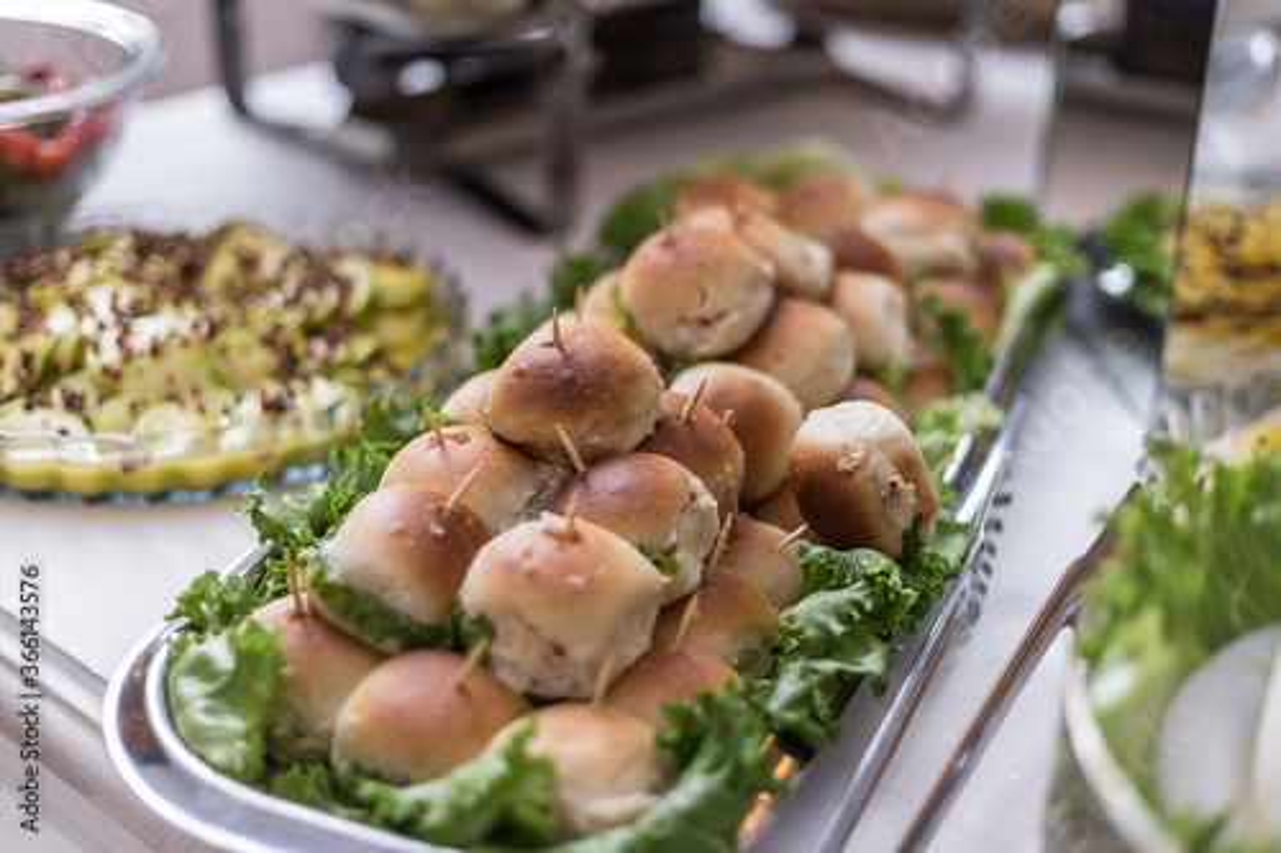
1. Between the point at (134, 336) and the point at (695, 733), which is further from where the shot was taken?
point at (134, 336)
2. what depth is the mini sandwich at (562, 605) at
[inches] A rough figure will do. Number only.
25
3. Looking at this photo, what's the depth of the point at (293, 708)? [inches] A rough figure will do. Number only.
26
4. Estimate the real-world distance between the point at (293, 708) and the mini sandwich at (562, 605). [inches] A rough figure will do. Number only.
4
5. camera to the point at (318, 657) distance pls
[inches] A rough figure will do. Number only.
26
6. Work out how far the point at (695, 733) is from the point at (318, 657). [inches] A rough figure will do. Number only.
5
